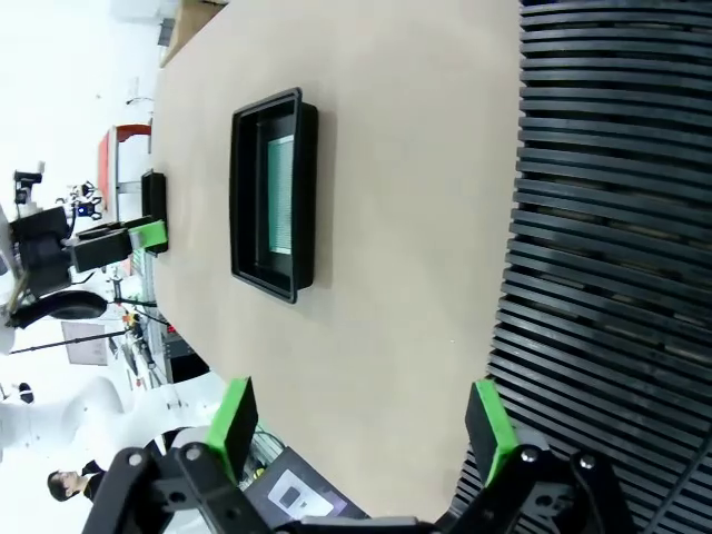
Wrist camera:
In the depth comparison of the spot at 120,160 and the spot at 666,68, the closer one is the spot at 666,68.
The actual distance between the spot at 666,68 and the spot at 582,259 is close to 102 mm.
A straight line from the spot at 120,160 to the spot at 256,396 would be 3088 mm long.
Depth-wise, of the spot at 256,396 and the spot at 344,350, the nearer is the spot at 344,350.
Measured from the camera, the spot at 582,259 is 169 mm away.
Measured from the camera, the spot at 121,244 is 348 mm away.
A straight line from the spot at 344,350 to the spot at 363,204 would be 133 mm long.
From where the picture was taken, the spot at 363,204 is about 313 mm away.
